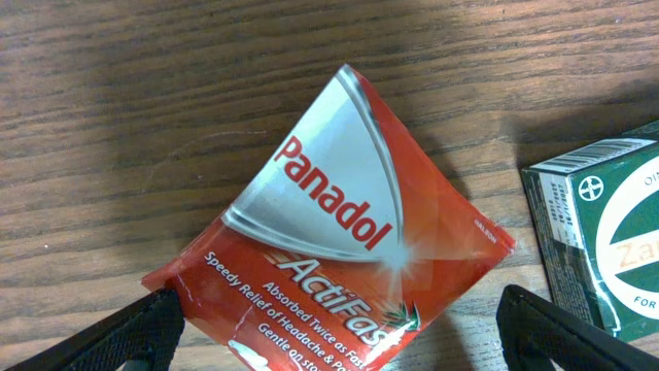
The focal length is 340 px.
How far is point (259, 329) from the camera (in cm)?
9.4
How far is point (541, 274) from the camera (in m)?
0.134
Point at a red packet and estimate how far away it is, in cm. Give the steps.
Position in the image: (348, 245)
Endpoints: (253, 181), (416, 334)
Apparent size = √((416 − 253)² + (334 − 181)²) = 224 px
Real size ≈ 6.3 cm
Depth = focal length × real size / apparent size = 340 × 6.3 / 224 = 9.6 cm
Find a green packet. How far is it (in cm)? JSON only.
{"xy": [591, 187], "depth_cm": 10.2}
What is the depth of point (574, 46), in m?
0.120
